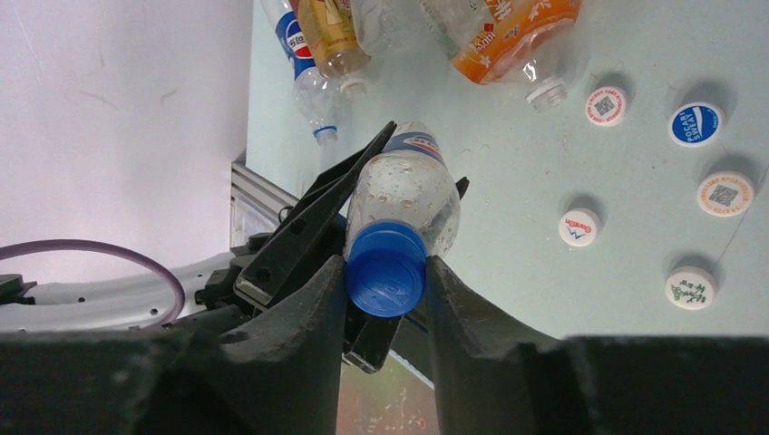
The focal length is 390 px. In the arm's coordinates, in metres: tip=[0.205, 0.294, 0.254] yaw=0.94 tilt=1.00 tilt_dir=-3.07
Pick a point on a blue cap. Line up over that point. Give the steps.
Blue cap: at (385, 267)
Going straight down, the gripper lands at: (385, 264)
Gap right in the picture ~ 0.008 m
Gap up in the picture ~ 0.002 m
Picture right, in the arm's axes = (cos(yaw), sin(yaw)) = (cos(0.94), sin(0.94)) = (0.590, 0.808)
Picture up, in the arm's axes = (-sin(yaw), cos(yaw)) = (-0.808, 0.590)
Move = gap right * picture right + gap up * picture up = 0.008 * (0.590, 0.808) + 0.002 * (-0.808, 0.590) = (0.003, 0.008) m
Target = tip + move = (0.205, 0.294) + (0.003, 0.008) = (0.208, 0.302) m
Distance to move = sqrt(0.003**2 + 0.008**2) = 0.009 m
Lined up before moving (within 0.02 m)? 0.009 < 0.02, so yes
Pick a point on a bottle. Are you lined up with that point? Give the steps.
Bottle: at (404, 186)
Going straight down, the gripper lands at: (385, 264)
Gap right in the picture ~ -0.014 m, ignoring height (the point only appears right of the landing spot because of the viewpoint)
Gap up in the picture ~ 0.027 m
Picture right, in the arm's axes = (cos(yaw), sin(yaw)) = (cos(0.94), sin(0.94)) = (0.590, 0.808)
Picture up, in the arm's axes = (-sin(yaw), cos(yaw)) = (-0.808, 0.590)
Move = gap right * picture right + gap up * picture up = -0.014 * (0.590, 0.808) + 0.027 * (-0.808, 0.590) = (-0.030, 0.005) m
Target = tip + move = (0.205, 0.294) + (-0.030, 0.005) = (0.175, 0.299) m
Distance to move = sqrt((-0.030)**2 + 0.005**2) = 0.030 m
Lined up (within 0.02 m)? 0.030 >= 0.02, so no
